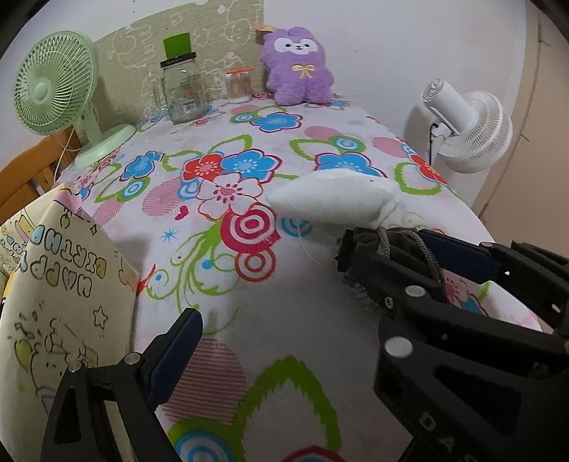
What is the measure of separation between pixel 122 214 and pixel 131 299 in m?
0.13

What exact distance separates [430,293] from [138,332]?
172 millimetres

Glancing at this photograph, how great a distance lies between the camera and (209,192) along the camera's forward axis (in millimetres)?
225

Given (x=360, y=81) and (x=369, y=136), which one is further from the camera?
(x=360, y=81)

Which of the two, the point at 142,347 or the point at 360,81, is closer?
the point at 142,347

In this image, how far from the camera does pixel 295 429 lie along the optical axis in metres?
0.09

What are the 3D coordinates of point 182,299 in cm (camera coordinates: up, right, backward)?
(-4.7, -7.2, -14.6)

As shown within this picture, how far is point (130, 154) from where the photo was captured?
331 millimetres

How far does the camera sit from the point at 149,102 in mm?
453

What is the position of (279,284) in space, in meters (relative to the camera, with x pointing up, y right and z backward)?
(-0.036, -0.004, -0.151)

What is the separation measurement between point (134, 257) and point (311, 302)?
0.15 metres

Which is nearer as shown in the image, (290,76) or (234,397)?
(234,397)

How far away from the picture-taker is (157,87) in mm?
432

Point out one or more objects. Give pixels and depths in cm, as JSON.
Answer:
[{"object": "white cloth", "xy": [334, 204], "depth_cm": 14.6}]

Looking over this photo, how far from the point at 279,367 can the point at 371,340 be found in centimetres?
5.8

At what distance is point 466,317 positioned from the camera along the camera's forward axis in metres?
0.05

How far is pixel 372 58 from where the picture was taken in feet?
1.54

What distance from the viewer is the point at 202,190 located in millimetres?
227
